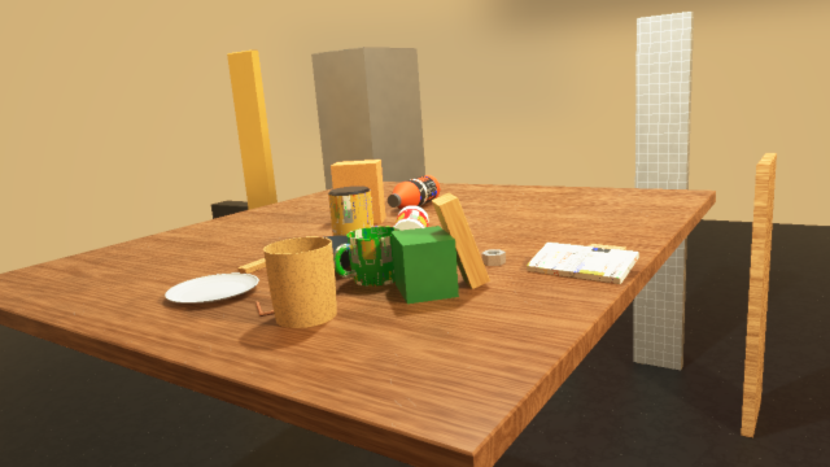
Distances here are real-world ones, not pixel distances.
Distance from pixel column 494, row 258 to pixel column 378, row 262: 18 cm
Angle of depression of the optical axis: 13 degrees
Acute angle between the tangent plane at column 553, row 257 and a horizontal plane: 14 degrees
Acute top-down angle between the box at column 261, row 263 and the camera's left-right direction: 59 degrees
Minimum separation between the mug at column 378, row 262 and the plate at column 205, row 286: 12 cm
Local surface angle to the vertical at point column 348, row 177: 0 degrees
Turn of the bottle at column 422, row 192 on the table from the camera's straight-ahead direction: 30 degrees
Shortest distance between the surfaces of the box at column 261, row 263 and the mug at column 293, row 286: 19 cm
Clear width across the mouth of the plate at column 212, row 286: 13 cm
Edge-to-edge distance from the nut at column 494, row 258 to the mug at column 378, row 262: 13 cm
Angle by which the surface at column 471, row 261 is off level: 89 degrees
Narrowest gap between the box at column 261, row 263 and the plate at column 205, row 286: 3 cm
